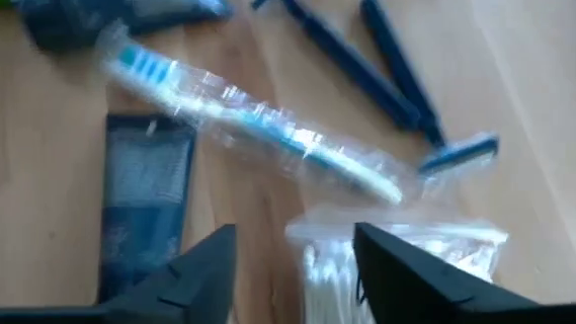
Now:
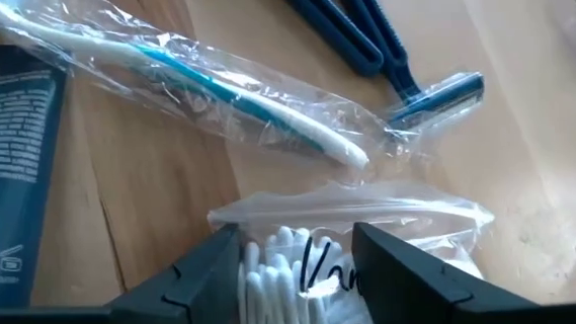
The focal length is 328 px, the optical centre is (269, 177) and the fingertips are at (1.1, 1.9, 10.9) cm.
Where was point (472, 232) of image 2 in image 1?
[490, 248]
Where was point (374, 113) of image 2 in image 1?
[408, 164]
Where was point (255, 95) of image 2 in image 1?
[319, 150]
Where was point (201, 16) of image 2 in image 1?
[283, 89]
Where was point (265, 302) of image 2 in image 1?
[318, 295]
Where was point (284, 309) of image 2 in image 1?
[332, 302]
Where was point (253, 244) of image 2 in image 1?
[311, 251]
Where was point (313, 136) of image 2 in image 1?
[359, 179]
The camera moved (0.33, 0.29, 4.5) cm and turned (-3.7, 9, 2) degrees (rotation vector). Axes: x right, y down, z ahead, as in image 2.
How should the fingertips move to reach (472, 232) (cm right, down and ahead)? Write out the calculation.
Match in image 1: (490, 248)
Lens distortion: small
Without the rotation = (490, 248) rotated by (3.7, -9, -2) degrees = (422, 215)
Parallax in x = 422 - 472 = -50 px
Pixels from centre = 422 - 269 = 153 px
Depth = (focal length * move right - pixels from centre * move ahead) / parallax = (328 * 0.33 - 153 * 4.5) / (-50) = (108.24 - 688.5) / (-50) = -580.26 / (-50) = 11.6 cm
Right of the camera = (x - centre x) * depth / focal length = (472 - 269) * 11.6 / 328 = 7.2 cm
Down from the camera = (y - centre y) * depth / focal length = (232 - 177) * 11.6 / 328 = 1.9 cm
Offset = (right, down, depth) - fingertips = (7.2, 1.9, 11.6) - (1.1, 1.9, 10.9) = (6.1, 0.0, 0.7) cm
Between the fingers? no
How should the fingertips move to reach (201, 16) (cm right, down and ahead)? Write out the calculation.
Match in image 1: (283, 89)
Lens distortion: small
Without the rotation = (283, 89) rotated by (3.7, -9, -2) degrees = (228, 66)
Parallax in y = 66 - 16 = 50 px
Pixels from centre = 66 - 177 = -111 px
Depth = (focal length * move down - pixels from centre * move ahead) / parallax = (328 * 0.29 - (-111) * 4.5) / 50 = (95.12 - (-499.5)) / 50 = 594.62 / 50 = 11.9 cm
Right of the camera = (x - centre x) * depth / focal length = (201 - 269) * 11.9 / 328 = -2.5 cm
Down from the camera = (y - centre y) * depth / focal length = (16 - 177) * 11.9 / 328 = -5.8 cm
Offset = (right, down, depth) - fingertips = (-2.5, -5.8, 11.9) - (1.1, 1.9, 10.9) = (-3.6, -7.7, 1.0) cm
Between the fingers? no
